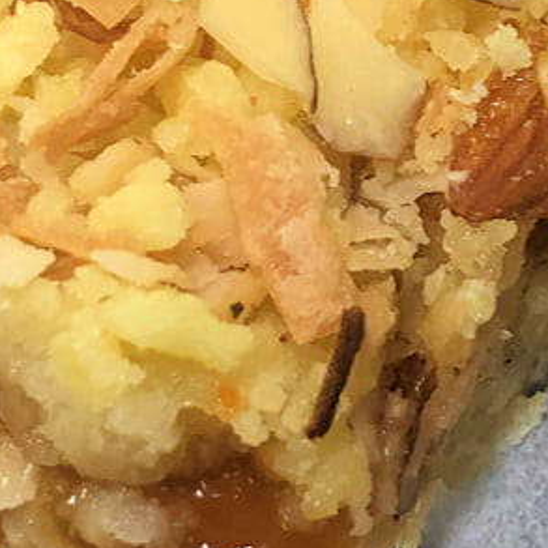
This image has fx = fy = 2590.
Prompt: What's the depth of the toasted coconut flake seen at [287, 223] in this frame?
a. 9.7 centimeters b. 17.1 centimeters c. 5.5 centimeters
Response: b

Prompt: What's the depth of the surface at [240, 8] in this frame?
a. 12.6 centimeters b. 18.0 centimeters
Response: b

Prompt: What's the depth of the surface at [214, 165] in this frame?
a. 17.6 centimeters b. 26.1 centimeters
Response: a

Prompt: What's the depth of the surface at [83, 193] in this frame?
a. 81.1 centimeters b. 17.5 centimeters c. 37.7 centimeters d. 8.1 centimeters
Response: b

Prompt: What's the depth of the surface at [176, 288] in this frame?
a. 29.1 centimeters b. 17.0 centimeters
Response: b

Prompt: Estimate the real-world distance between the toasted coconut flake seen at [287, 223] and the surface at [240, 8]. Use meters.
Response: 0.017 meters.

